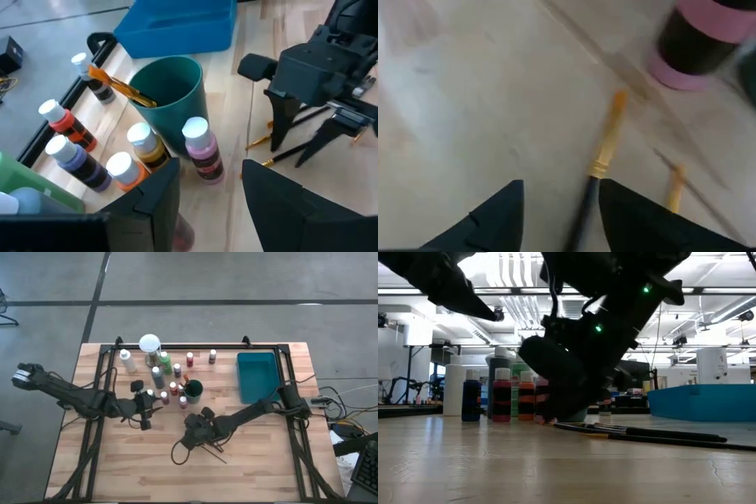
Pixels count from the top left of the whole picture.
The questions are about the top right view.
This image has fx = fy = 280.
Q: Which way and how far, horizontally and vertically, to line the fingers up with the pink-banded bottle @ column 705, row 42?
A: right by 5.4 centimetres and up by 5.6 centimetres
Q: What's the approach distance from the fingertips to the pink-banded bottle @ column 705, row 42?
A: approx. 2.0 centimetres
